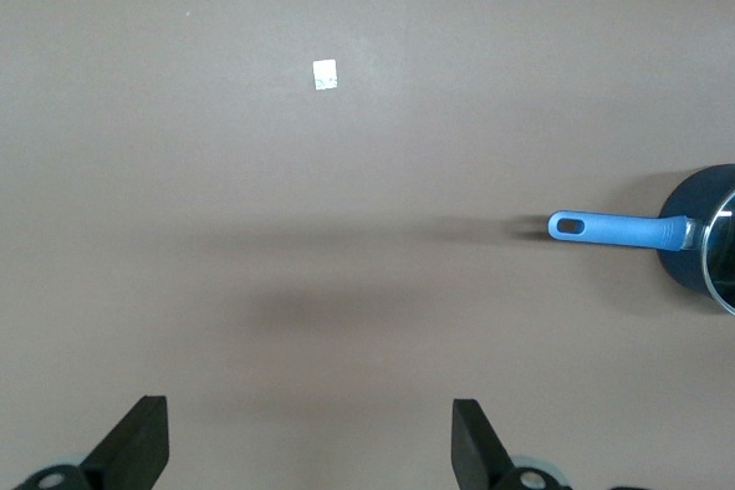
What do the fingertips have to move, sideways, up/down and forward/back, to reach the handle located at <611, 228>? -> Relative to the gripper's fingertips, the handle located at <611, 228> is positioned 28.8 centimetres to the right, 3.0 centimetres up and 33.5 centimetres forward.
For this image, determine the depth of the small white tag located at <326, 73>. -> The small white tag located at <326, 73> sits 54.5 centimetres from the camera.
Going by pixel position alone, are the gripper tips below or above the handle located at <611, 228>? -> In the photo, the gripper tips are below the handle located at <611, 228>.
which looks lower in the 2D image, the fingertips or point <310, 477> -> In the 2D image, point <310, 477> appears lower than the fingertips.
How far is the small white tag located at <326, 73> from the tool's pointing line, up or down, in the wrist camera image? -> According to the wrist camera, the small white tag located at <326, 73> sits relative to the claw's center line at 19.9 centimetres up.
